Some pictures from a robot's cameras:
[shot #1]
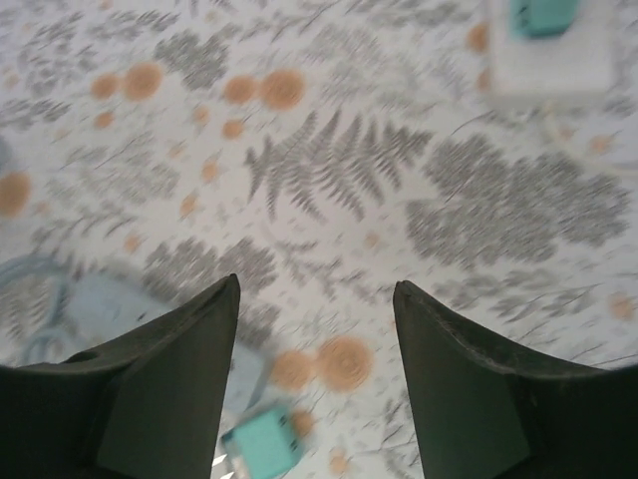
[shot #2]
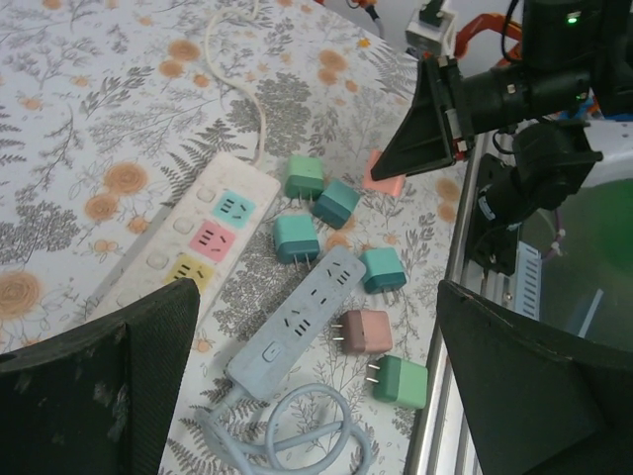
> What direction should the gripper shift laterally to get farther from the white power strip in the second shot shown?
right
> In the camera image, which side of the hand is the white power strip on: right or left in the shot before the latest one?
right
